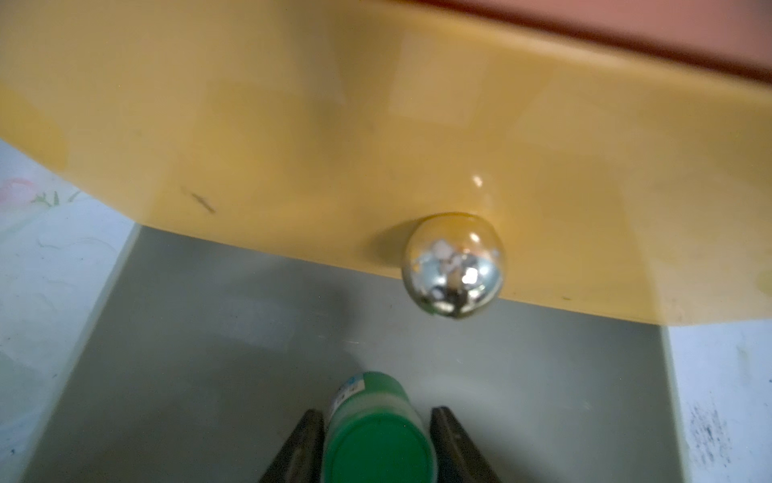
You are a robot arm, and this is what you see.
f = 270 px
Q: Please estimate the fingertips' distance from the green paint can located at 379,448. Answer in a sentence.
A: The green paint can located at 379,448 is located 0.8in from the end effector's fingertips.
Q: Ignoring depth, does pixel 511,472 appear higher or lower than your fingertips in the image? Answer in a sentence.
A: Pixel 511,472 is lower in the image.
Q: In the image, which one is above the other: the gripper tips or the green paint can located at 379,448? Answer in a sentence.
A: In the image, the gripper tips are above the green paint can located at 379,448.
